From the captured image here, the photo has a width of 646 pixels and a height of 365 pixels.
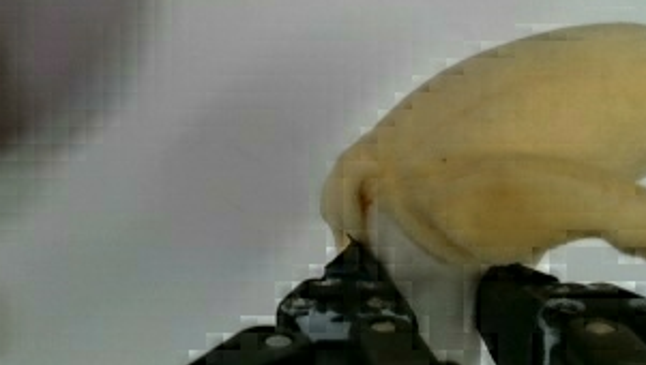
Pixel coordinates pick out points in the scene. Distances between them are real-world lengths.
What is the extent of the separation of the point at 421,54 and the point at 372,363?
194mm

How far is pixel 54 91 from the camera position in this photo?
267 millimetres

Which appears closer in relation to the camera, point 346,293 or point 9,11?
point 346,293

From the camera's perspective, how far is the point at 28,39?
0.874ft

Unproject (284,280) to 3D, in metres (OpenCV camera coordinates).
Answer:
(-0.016, 0.039, 0.267)

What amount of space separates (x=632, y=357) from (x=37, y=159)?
232 mm

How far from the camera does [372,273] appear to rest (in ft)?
0.467

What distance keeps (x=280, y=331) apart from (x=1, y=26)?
0.217 meters

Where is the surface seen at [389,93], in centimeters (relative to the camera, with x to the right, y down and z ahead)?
(2.7, -3.7, 27.1)

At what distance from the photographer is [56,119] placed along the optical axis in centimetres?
26.7

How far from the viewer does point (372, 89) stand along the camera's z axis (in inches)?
10.63

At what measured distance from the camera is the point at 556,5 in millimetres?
274

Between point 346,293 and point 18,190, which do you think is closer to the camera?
point 346,293

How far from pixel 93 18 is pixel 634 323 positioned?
0.226 m

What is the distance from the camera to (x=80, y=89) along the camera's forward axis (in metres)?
0.267

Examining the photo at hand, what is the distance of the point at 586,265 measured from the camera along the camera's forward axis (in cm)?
28.5

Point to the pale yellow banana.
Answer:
(537, 162)
